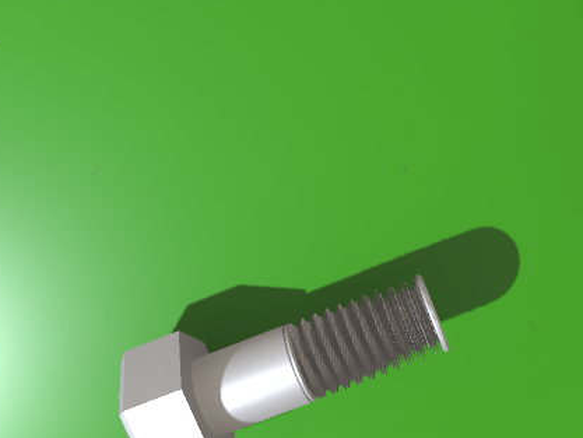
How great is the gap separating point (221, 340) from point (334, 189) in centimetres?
4.9

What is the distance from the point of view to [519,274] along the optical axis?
19.6cm

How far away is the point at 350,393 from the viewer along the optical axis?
0.20 metres

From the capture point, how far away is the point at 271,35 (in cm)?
18.9

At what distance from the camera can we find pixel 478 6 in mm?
185

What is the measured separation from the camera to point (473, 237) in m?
0.20

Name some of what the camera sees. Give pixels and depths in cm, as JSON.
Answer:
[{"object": "bolt", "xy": [259, 377], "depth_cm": 17.9}]

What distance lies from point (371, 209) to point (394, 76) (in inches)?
1.31

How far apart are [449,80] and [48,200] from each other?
10.5 centimetres

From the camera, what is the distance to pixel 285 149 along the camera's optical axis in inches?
7.63

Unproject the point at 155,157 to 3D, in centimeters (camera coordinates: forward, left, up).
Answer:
(19.6, 3.4, 1.5)

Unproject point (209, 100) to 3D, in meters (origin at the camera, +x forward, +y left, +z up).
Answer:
(0.193, 0.020, 0.029)

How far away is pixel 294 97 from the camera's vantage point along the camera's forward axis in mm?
191

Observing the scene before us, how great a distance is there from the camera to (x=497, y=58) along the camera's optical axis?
187 mm
